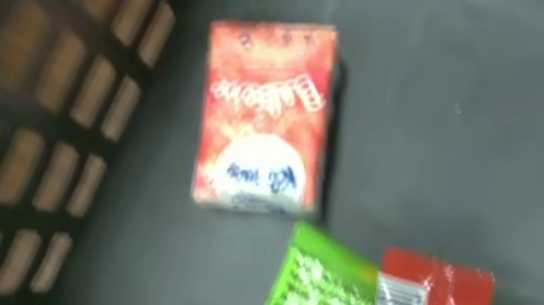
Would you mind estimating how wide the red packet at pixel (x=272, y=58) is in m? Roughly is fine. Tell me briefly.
roughly 0.05m
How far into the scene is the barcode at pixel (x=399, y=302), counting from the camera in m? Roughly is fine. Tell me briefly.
It's about 0.16m away.
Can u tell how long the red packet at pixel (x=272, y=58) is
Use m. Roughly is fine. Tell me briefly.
Estimated 0.07m.
